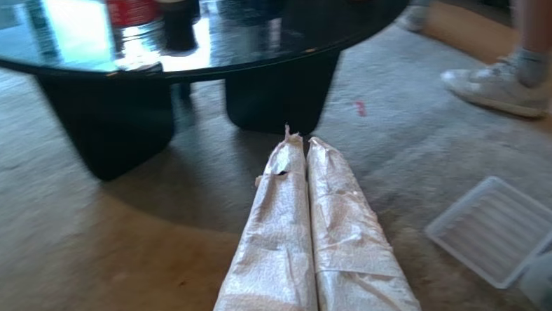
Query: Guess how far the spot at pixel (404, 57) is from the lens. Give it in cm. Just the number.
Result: 150.5
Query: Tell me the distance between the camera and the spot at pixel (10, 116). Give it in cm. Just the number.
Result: 118.1
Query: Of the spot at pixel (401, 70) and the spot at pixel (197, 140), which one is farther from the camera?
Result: spot at pixel (401, 70)
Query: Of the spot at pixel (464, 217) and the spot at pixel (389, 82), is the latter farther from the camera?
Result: yes
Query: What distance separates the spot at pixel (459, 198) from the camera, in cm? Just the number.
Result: 103.8
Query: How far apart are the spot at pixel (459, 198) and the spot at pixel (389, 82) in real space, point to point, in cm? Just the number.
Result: 47.5
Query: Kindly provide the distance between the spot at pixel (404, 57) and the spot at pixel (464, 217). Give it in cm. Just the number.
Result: 68.2
